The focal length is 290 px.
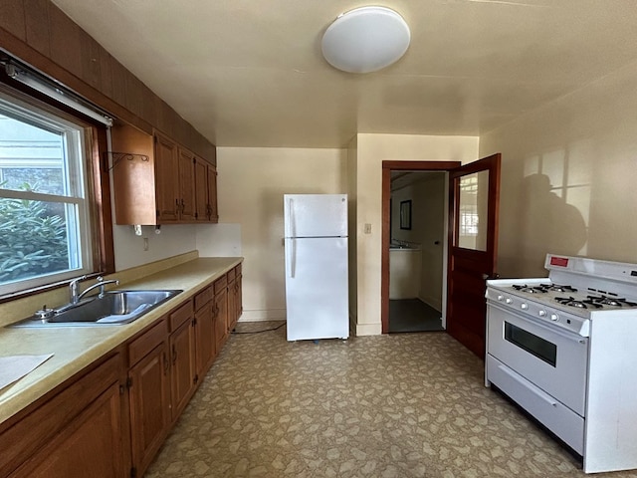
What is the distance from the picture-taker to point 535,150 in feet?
8.40

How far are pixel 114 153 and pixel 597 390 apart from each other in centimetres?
334

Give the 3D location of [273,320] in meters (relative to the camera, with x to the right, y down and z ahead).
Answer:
(-0.63, 1.13, 3.99)

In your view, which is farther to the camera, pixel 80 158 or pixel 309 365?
pixel 309 365

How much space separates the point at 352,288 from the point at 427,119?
2089 millimetres

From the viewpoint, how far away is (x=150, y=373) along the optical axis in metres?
1.56

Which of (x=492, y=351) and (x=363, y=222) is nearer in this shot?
(x=492, y=351)

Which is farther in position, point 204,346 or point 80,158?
point 204,346

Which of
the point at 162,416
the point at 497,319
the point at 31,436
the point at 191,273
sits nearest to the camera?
the point at 31,436

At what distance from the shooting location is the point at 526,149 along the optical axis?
8.75 ft

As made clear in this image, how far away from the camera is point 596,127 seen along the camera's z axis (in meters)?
2.04

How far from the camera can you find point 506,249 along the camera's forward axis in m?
2.91

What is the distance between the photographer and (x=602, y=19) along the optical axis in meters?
1.42

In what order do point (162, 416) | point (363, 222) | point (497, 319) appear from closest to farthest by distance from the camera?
point (162, 416)
point (497, 319)
point (363, 222)

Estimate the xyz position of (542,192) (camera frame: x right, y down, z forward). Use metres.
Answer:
(1.94, -0.40, 2.48)

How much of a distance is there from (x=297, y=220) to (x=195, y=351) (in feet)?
5.22

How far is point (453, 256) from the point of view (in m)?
3.25

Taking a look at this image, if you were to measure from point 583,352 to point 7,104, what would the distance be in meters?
3.25

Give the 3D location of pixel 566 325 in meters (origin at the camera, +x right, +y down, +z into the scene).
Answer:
(1.38, 0.48, 1.59)

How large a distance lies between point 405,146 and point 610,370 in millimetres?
2588

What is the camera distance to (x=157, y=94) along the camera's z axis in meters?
2.21

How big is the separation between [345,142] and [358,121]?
777 millimetres

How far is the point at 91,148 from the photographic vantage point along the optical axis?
197 cm
